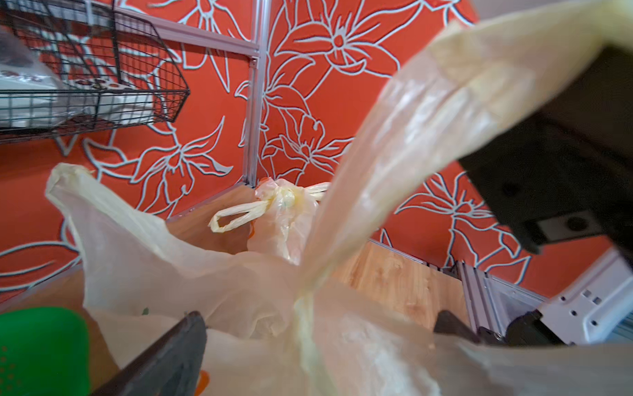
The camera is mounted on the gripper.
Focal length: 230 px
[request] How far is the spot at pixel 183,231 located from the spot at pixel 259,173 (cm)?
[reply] 35.2
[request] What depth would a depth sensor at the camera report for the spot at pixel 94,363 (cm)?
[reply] 31.9
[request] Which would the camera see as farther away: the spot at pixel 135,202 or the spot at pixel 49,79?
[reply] spot at pixel 135,202
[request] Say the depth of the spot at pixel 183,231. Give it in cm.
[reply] 55.1
